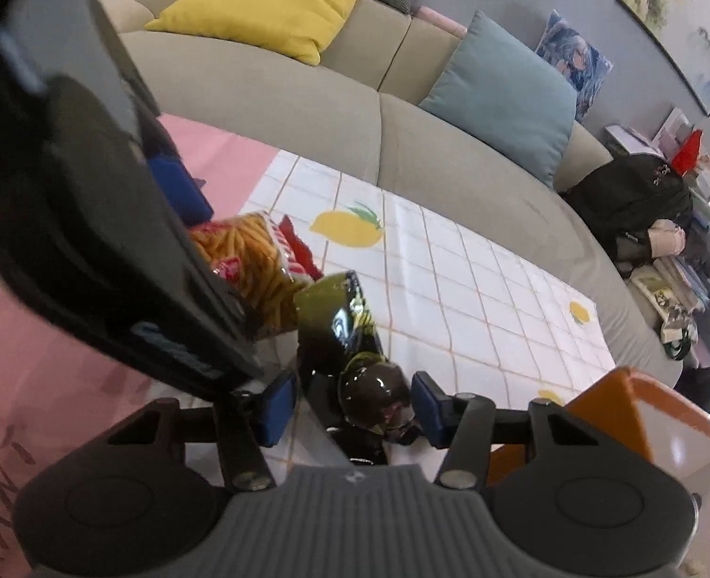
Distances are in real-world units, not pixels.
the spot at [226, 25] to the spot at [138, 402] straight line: 824 mm
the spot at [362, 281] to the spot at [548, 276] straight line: 330 mm
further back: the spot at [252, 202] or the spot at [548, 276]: The spot at [548, 276]
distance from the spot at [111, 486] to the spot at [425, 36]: 1185 mm
